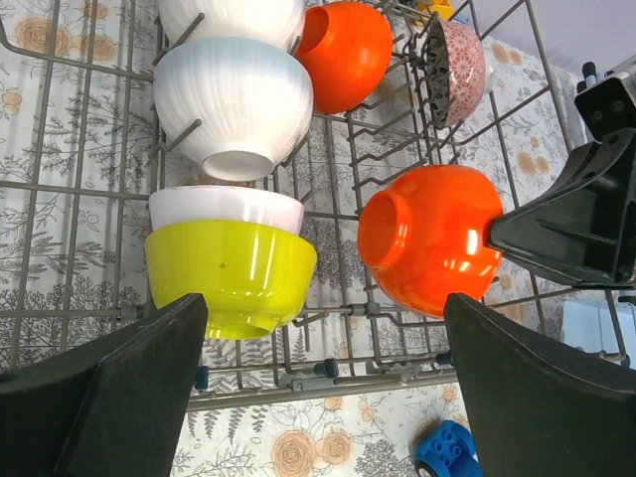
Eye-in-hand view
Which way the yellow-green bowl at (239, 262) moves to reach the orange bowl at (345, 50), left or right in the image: right.
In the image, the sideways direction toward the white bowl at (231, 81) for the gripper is left.
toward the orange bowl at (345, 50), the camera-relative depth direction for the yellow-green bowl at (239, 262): farther
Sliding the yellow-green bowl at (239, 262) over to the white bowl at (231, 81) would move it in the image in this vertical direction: up.
